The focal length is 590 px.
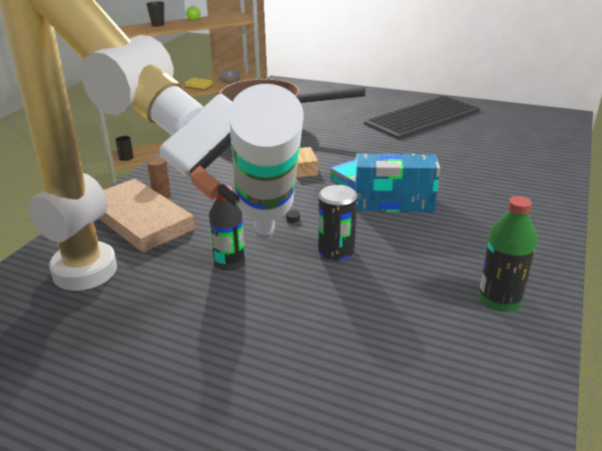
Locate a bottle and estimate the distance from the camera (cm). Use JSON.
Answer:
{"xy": [227, 234], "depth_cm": 99.4}

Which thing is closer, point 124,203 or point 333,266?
point 333,266

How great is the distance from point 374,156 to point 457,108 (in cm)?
54.5

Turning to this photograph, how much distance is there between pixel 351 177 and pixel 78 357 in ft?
2.187

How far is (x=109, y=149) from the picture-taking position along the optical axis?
2.747 m

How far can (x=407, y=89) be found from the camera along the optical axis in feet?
5.932

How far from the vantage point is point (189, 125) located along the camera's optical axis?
0.755 metres

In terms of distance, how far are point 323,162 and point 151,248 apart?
48.8 cm

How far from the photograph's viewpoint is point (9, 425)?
2.459ft

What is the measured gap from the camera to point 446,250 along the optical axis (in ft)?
3.554

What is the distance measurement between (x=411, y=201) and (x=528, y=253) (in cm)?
33.4

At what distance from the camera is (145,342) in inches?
34.69

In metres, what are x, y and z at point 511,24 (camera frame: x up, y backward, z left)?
(0.535, -1.611, -0.558)

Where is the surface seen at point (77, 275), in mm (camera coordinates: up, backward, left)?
(-83, -970, 372)

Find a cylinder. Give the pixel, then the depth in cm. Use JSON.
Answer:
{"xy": [159, 176], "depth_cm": 122.5}

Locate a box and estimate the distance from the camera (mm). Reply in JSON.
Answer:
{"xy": [144, 216], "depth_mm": 1134}

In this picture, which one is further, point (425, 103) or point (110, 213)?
point (425, 103)

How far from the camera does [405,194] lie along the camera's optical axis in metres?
1.178

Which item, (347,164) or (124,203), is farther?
(347,164)

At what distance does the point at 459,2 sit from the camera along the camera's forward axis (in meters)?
1.632
